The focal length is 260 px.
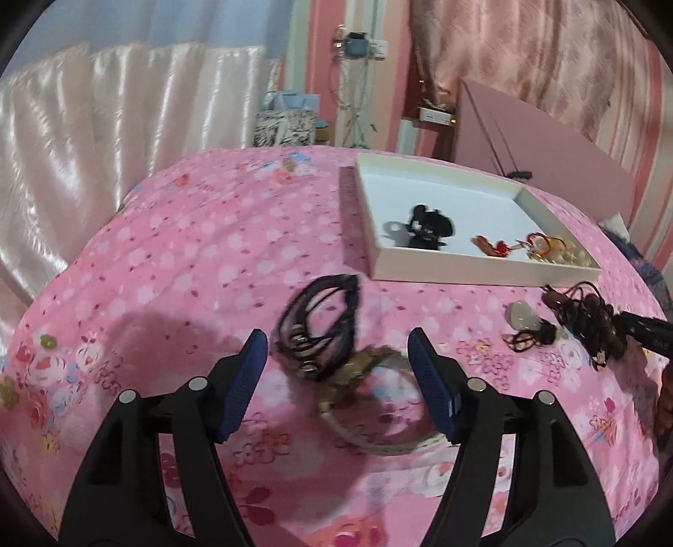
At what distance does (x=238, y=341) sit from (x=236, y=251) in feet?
0.295

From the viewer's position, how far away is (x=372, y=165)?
37.5 cm

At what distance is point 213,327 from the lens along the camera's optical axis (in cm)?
16.0

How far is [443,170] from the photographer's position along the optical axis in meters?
0.377

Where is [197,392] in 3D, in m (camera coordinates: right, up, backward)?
(-0.042, -0.039, -0.065)

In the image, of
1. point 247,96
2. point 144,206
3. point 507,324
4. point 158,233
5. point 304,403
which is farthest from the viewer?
point 247,96

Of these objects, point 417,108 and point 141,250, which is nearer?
point 141,250

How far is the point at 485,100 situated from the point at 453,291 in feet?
3.766

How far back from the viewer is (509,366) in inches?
5.88

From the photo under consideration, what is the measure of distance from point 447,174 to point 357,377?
37.6 cm

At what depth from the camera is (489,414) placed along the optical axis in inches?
2.22

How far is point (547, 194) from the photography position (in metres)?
0.477

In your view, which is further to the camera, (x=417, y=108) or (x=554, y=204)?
(x=417, y=108)

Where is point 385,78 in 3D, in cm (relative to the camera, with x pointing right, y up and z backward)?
(21.6, 81.3, -89.5)

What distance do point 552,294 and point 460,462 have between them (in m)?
0.255

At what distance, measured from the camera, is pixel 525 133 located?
2.956ft

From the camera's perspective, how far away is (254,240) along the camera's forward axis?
23.1 cm
